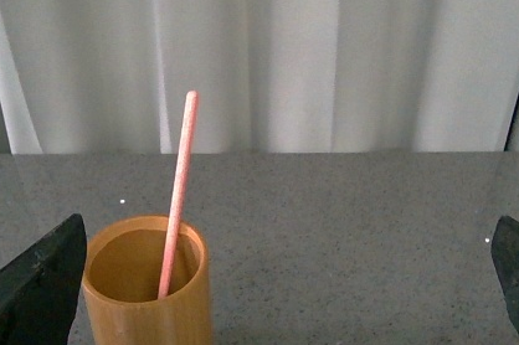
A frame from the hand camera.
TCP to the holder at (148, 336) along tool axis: 4.4 inches
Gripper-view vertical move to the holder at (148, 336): Down
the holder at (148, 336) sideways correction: Left: 2.5 inches
